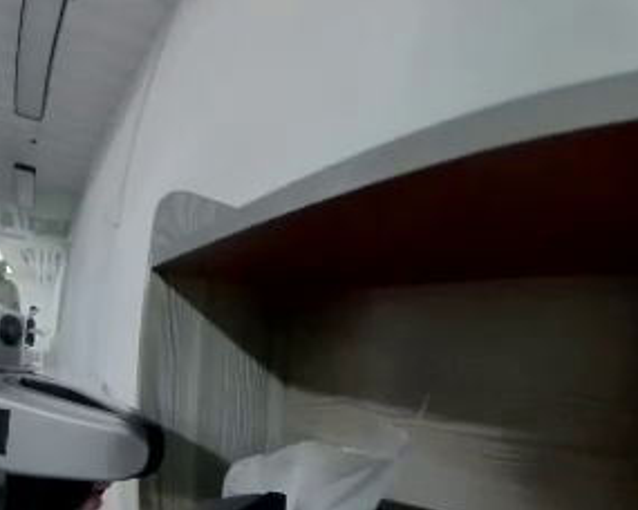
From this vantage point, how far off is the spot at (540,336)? Its depth is about 158mm.
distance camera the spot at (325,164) About 332mm.
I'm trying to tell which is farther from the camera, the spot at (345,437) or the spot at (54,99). The spot at (54,99) is farther.
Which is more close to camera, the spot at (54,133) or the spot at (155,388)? It looks like the spot at (155,388) is nearer.
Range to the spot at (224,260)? Depth: 206mm.
